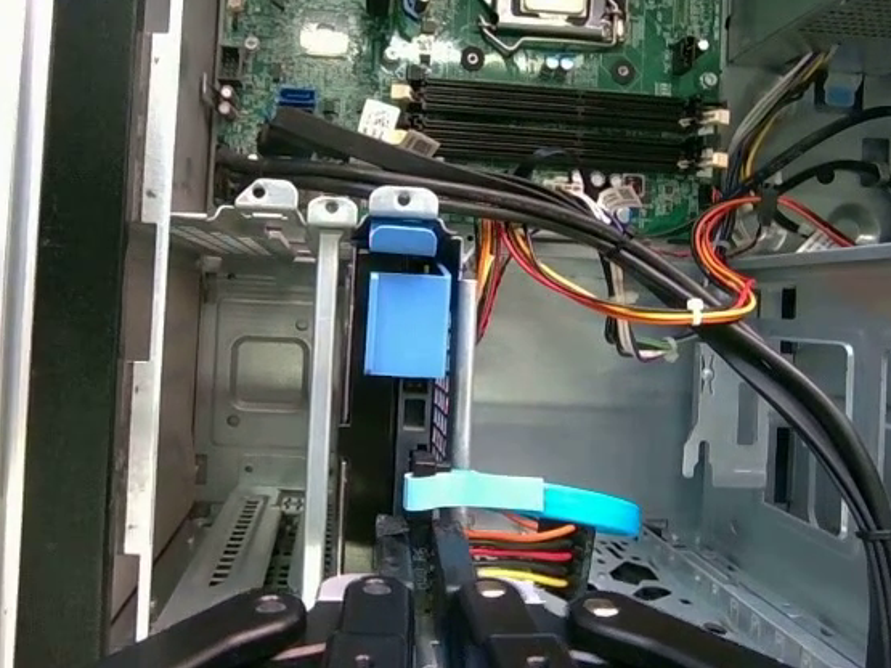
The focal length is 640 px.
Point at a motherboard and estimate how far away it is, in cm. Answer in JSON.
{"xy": [545, 36], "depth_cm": 30.6}
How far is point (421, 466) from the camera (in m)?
0.159
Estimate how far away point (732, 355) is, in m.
0.229
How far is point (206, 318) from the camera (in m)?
0.308
